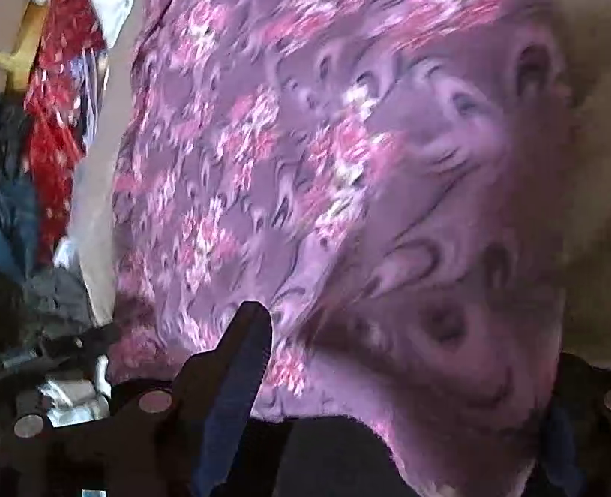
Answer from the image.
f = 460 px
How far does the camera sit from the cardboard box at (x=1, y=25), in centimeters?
90.8 cm
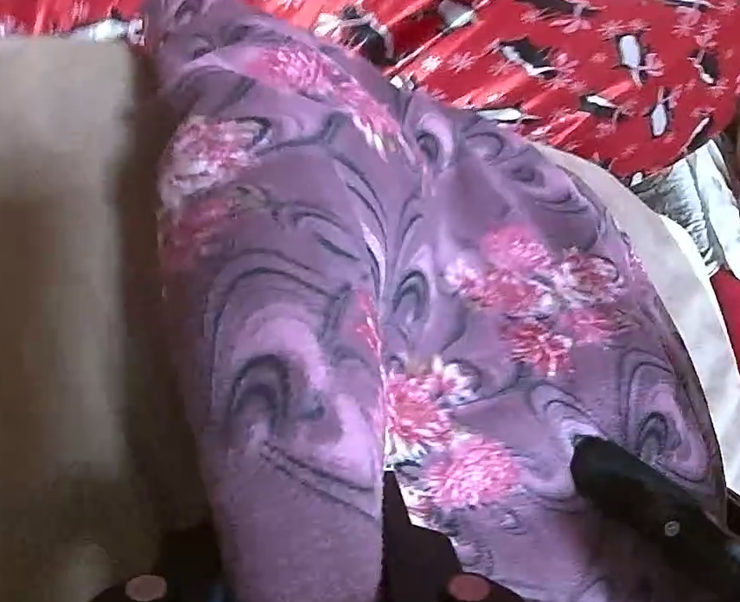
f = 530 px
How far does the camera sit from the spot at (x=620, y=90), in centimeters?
34.9 cm
